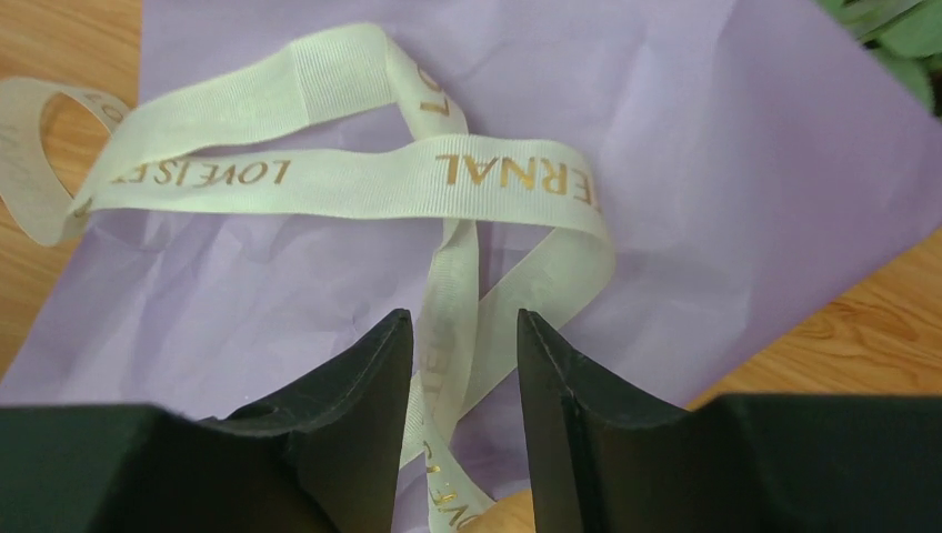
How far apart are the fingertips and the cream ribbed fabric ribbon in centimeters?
4.6
